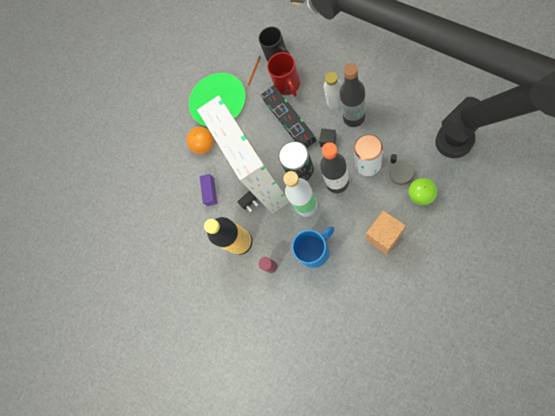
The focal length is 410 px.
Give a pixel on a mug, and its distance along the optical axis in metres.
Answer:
(312, 247), 1.042 metres

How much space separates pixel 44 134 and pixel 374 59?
104.8 centimetres

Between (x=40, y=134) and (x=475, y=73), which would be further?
(x=40, y=134)

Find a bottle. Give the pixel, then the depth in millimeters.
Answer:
(334, 169), 914 millimeters

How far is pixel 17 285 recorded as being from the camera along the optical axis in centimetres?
120.2

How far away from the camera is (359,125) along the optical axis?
1099mm

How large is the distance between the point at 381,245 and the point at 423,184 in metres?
0.182

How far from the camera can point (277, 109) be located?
1118 mm

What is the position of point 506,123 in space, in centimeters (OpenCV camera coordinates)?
(56.8, -21.1, 101.9)

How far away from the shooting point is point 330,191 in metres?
1.063

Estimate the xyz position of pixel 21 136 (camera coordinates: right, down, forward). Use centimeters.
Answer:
(-83.1, -23.1, 133.4)

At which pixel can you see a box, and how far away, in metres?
(288, 116), 1.106 metres

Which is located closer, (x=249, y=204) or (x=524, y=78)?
(x=524, y=78)

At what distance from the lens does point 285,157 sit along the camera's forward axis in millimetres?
1003

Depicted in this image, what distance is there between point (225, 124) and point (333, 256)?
0.425 metres

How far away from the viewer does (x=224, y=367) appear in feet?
3.345

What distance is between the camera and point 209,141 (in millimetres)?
1130

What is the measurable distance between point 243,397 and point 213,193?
52.2 centimetres

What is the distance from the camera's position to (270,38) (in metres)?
1.176

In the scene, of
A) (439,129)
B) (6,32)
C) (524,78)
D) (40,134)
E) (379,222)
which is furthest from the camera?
(6,32)
